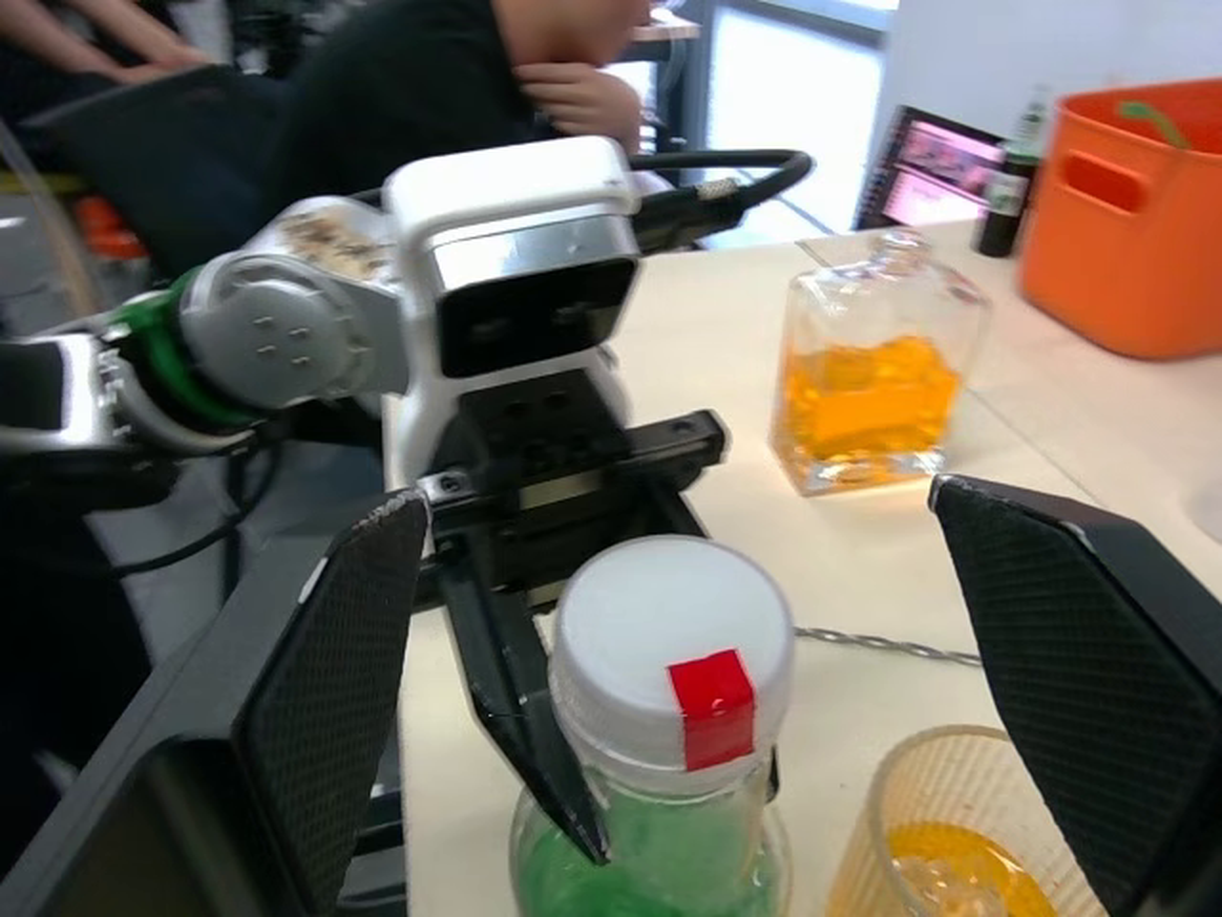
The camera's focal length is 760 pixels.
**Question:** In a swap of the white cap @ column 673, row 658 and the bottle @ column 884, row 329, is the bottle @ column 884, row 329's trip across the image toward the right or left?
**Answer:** Left.

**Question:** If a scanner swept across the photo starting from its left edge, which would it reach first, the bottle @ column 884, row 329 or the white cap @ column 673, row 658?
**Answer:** The white cap.

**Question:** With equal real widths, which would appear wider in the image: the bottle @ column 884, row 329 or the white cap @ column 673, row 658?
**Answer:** The white cap.

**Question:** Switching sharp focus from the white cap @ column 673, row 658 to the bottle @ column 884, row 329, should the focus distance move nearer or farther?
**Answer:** Farther.

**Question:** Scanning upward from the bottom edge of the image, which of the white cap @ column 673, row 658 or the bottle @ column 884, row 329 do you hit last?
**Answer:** The bottle.

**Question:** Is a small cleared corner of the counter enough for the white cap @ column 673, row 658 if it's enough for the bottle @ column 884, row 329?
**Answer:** Yes.

